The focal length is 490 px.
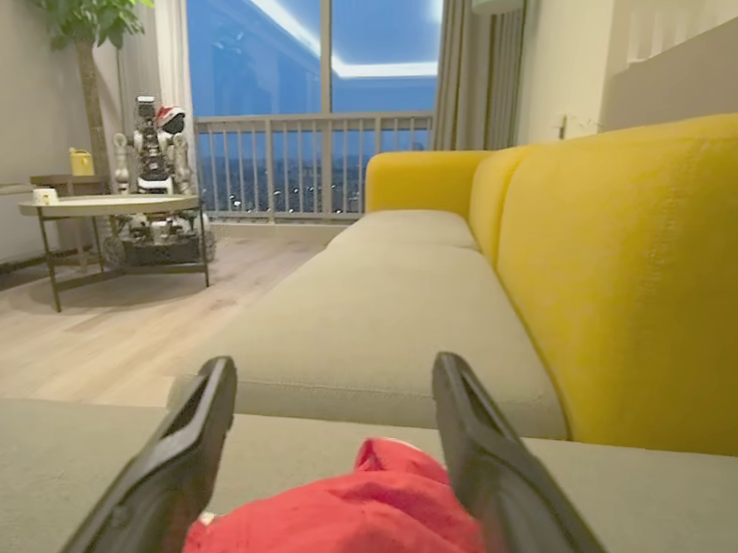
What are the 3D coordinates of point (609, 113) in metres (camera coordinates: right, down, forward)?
(0.713, -0.485, 1.536)

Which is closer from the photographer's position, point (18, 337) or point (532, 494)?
point (532, 494)

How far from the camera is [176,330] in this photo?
1720 millimetres

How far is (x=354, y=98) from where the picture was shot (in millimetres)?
3406

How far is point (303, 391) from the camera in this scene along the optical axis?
63.2 centimetres

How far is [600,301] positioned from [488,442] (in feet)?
1.80

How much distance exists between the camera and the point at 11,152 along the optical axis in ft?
8.21

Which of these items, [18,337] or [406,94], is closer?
[18,337]

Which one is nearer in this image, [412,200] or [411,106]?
[412,200]

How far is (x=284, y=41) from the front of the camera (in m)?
3.39

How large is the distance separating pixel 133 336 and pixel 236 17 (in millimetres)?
2665

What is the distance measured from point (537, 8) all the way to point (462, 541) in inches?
115.33

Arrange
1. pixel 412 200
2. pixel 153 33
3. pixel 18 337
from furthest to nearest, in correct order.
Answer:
pixel 153 33
pixel 412 200
pixel 18 337

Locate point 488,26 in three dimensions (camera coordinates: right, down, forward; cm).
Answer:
(69.9, -146.3, 297.6)

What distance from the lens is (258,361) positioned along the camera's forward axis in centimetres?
67.1

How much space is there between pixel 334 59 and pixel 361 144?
59.2 centimetres

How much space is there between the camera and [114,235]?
8.524 feet

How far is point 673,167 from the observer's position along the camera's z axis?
501 millimetres

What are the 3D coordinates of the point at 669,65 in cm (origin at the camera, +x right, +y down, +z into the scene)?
(67.3, -47.4, 116.2)

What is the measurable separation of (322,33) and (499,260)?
2.60 m

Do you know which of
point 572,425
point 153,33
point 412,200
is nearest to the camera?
point 572,425

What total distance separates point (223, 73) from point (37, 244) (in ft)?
6.08

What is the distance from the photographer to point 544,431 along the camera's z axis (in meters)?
0.60
